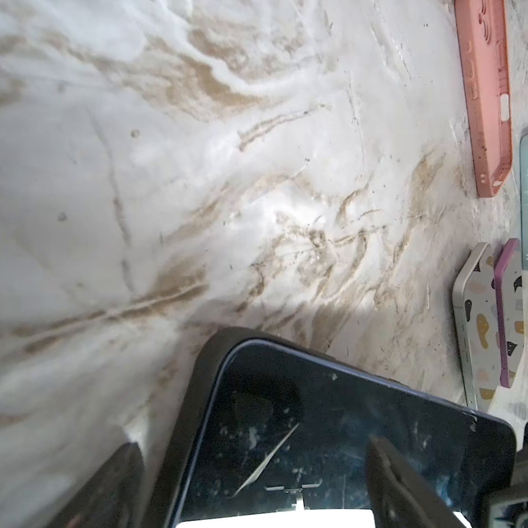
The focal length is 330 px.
Image vertical correction to aim the gripper at the phone at 261,480: down
gripper advance needed to reach the phone at 261,480: 6 millimetres
TCP lateral offset to the phone at 261,480: 4 millimetres right
